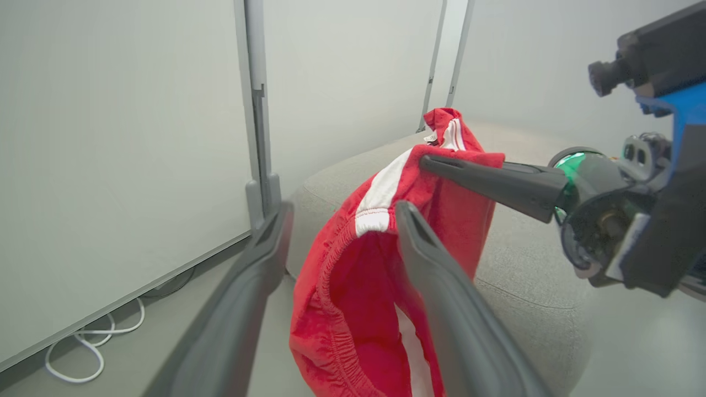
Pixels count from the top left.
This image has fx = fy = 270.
I want to know how far the point at [585, 185] is from the camera. [cm] Answer in JSON.
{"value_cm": 13.0}

between the point at [550, 91] and the point at [139, 306] which is further from camera
Answer in JSON.
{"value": "point at [550, 91]"}

How far away from the viewer does the point at [469, 106] sit? [cm] Answer in JSON.
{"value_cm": 143.5}

